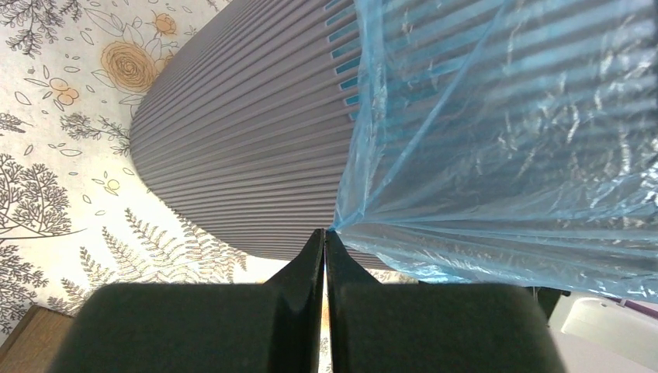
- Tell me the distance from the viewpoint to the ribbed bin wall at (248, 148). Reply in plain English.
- I'd say 167 mm.
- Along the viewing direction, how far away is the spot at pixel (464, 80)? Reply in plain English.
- Close to 92 mm.
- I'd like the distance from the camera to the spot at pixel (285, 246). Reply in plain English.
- Somewhere near 255 mm.
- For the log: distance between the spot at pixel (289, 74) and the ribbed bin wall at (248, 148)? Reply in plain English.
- It's about 48 mm.
